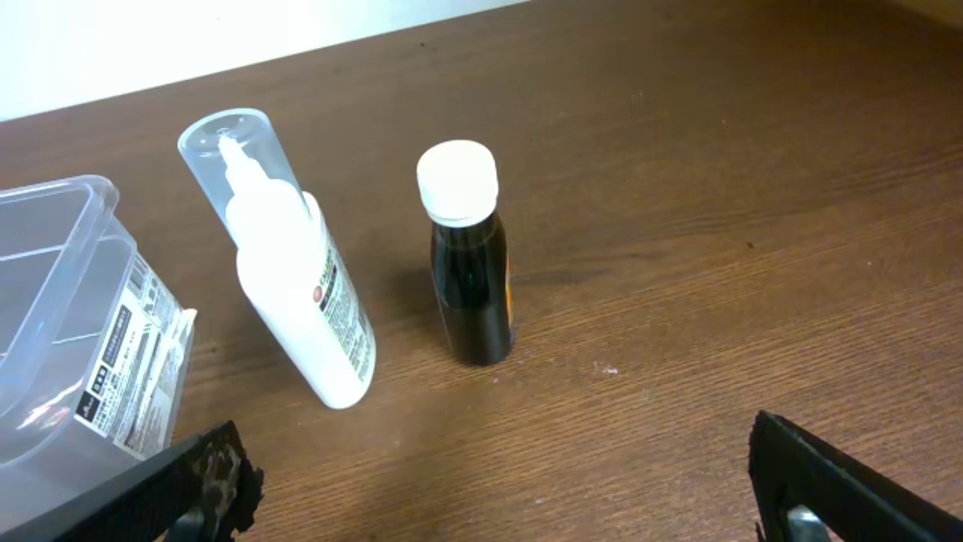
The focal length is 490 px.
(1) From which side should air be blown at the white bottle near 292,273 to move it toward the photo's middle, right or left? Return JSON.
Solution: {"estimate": "left"}
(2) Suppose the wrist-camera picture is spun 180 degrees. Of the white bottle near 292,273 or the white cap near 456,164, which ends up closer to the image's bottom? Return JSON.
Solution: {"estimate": "the white cap"}
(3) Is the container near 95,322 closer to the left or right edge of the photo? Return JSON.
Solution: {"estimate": "left"}
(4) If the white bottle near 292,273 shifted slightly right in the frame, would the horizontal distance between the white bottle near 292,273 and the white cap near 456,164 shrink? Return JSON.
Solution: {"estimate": "yes"}
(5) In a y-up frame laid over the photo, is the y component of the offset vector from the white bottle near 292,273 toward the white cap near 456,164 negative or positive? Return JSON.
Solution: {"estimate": "positive"}
